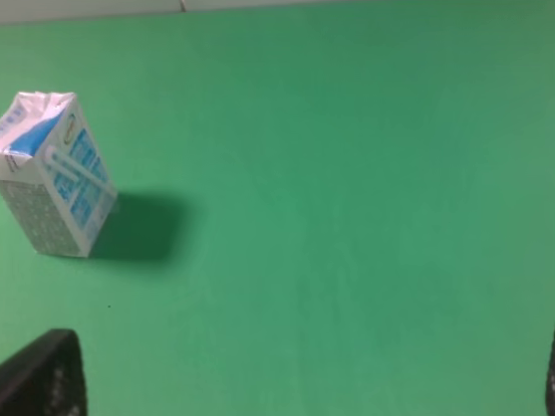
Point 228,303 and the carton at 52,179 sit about 14.0 cm from each other.
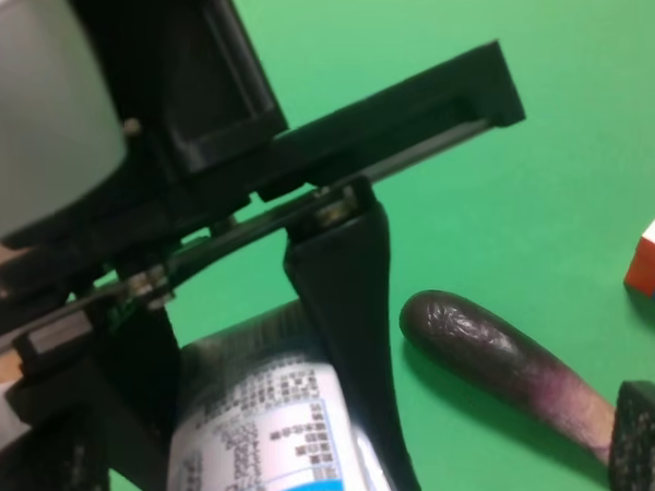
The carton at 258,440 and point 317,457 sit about 1.2 cm from each other.
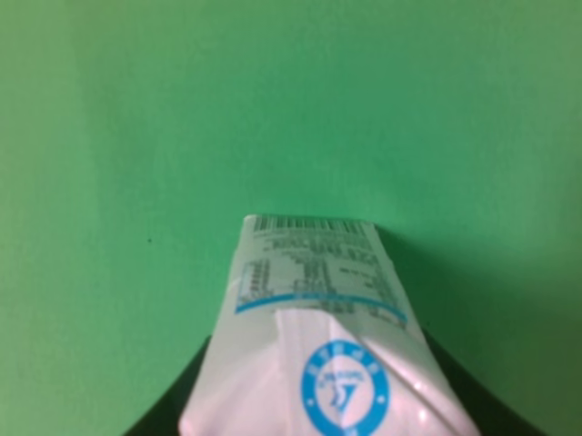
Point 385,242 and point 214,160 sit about 6.0 cm from each other.
